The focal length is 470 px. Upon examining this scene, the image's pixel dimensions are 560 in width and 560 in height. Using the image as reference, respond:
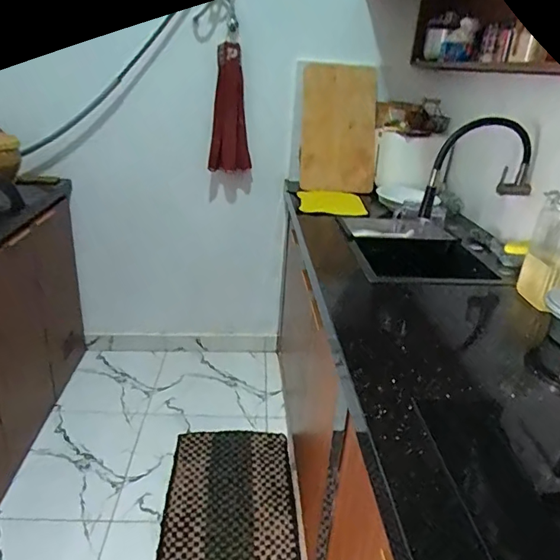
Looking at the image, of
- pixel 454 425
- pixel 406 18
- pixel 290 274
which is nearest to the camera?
pixel 454 425

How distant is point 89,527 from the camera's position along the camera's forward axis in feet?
4.764

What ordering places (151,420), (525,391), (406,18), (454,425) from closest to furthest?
(525,391) < (454,425) < (406,18) < (151,420)

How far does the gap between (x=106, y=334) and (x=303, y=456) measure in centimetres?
108.7

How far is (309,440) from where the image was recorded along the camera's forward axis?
1.780 m

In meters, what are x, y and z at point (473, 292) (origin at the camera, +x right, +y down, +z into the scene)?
(0.568, 0.037, 1.382)

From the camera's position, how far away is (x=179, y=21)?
1450 mm

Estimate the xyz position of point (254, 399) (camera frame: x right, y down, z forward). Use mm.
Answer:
(-111, 515, 2037)

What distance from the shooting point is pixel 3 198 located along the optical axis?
1.412m

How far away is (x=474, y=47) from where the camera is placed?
147.9 cm

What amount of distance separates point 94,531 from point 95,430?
0.425 metres

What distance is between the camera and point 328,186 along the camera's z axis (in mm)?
1722

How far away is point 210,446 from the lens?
177.4 centimetres

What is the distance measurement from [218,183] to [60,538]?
4.286 ft

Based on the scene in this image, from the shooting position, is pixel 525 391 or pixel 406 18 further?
pixel 406 18

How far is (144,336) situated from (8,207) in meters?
0.968

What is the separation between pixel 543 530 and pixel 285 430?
1.015 metres

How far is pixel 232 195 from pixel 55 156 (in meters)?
0.707

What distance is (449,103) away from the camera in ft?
5.665

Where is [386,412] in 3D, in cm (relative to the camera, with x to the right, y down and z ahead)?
(16.2, 20.2, 71.6)

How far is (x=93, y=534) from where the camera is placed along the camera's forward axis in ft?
4.720

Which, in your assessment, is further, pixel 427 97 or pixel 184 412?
pixel 184 412

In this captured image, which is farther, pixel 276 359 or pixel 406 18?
pixel 276 359
